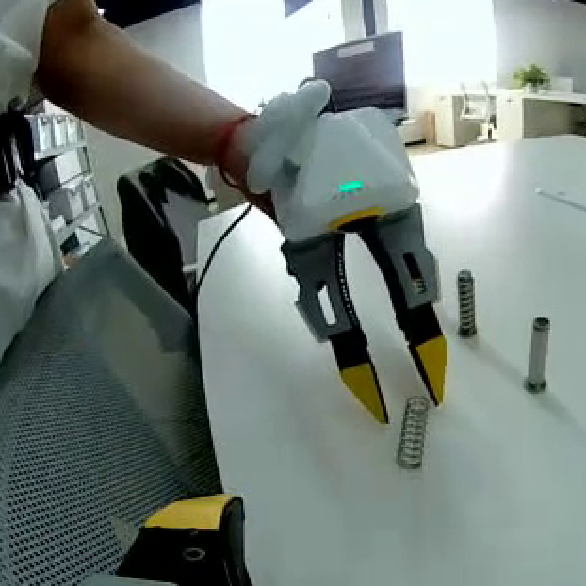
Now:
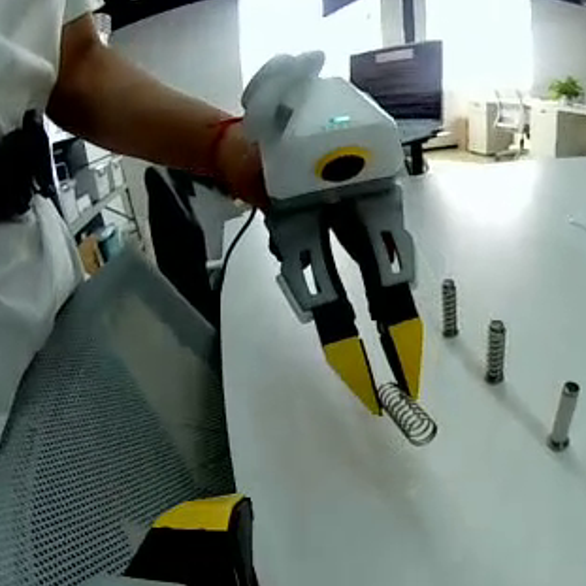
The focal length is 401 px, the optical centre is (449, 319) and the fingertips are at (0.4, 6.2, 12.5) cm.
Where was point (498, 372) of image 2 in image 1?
[470, 323]
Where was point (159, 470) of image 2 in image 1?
[141, 458]
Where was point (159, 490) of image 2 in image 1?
[141, 478]
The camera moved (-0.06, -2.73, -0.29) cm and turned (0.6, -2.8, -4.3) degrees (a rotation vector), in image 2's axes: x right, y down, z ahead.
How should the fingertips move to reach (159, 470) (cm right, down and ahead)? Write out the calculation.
In image 1: (141, 458)
Lens distortion: too large to triangulate
Depth ~ 22.3 cm
Right of the camera ~ -21.4 cm
Down from the camera ~ 11.1 cm
From the fingertips = (right, down, depth) - fingertips = (-21.4, 11.1, 22.3) - (0.4, 6.2, 12.5) = (-21.8, 4.9, 9.8) cm
Between the fingers? no
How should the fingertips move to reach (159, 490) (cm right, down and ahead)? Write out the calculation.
In image 1: (141, 478)
Lens distortion: too large to triangulate
Depth ~ 20.8 cm
Right of the camera ~ -20.4 cm
Down from the camera ~ 12.0 cm
From the fingertips = (right, down, depth) - fingertips = (-20.4, 12.0, 20.8) - (0.4, 6.2, 12.5) = (-20.8, 5.8, 8.3) cm
Between the fingers? no
